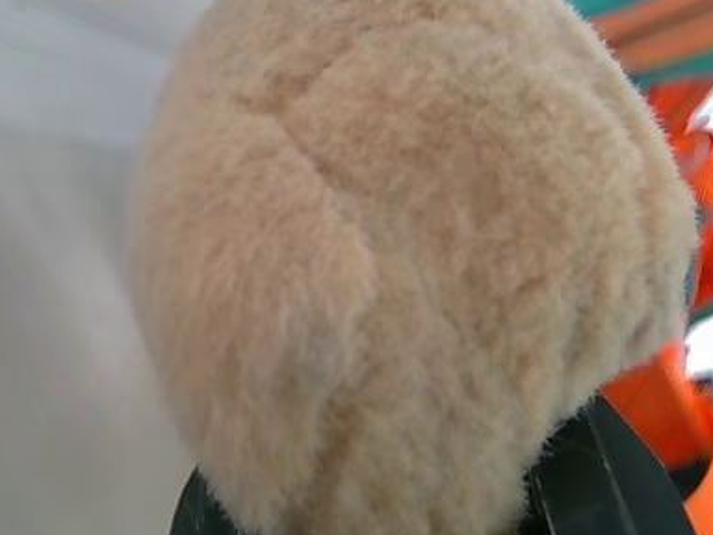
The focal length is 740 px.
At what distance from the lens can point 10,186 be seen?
0.179m

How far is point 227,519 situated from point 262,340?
0.017 metres

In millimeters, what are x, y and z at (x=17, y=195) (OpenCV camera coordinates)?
(-85, -18, 179)

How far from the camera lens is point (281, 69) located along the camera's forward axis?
63 mm

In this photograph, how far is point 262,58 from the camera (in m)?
0.064

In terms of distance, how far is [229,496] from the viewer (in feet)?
0.188

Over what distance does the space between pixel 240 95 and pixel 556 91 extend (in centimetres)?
2.7

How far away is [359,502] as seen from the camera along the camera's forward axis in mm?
55

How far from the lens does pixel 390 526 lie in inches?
2.20

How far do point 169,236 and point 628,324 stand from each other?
0.040 metres

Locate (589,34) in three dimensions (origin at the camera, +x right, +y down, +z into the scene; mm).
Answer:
(21, -21, 68)

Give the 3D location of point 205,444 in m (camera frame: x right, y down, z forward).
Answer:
(-0.012, 0.014, 0.058)

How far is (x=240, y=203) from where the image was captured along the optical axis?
0.058 m

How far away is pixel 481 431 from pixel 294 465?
15mm

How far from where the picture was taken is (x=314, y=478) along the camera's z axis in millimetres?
55

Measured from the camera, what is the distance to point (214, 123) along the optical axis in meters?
0.063

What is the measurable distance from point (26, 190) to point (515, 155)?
158 millimetres
